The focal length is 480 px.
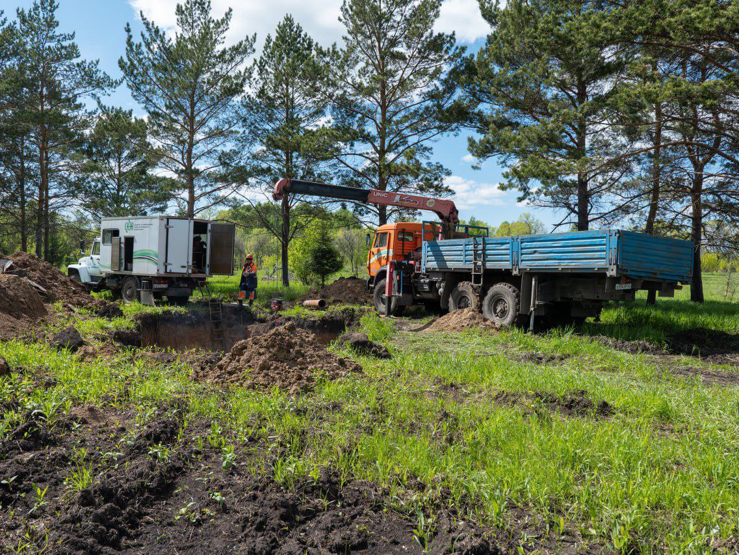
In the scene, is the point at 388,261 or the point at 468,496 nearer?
the point at 468,496

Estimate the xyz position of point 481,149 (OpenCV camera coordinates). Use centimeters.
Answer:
(420, -483, 1845)

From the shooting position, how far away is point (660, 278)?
946cm

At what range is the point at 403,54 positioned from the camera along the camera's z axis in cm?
2020

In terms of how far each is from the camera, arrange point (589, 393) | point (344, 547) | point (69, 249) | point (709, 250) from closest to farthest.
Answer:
point (344, 547)
point (589, 393)
point (709, 250)
point (69, 249)

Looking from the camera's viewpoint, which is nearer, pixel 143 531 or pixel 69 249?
pixel 143 531

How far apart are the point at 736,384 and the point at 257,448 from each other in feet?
21.6

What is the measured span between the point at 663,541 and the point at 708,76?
1641 cm

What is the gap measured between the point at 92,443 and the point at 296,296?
56.0ft

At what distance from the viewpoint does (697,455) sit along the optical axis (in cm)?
389

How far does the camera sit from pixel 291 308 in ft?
53.8

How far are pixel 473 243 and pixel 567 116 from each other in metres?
5.23

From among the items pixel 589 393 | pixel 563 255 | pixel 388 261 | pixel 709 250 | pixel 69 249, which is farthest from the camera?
pixel 69 249

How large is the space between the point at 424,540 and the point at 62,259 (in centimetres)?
3304

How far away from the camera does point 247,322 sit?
1341 cm

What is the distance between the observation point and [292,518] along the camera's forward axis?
10.1 ft

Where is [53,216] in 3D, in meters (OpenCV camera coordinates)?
(-16.96, -3.24, 25.45)

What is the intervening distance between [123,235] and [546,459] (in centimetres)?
1447

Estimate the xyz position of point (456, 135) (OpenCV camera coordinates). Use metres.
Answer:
(3.68, -6.05, 20.75)

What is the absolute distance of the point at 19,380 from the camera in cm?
529

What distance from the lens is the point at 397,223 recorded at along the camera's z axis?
47.1 ft

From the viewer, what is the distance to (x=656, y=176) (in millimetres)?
15215

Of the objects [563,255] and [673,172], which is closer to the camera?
[563,255]
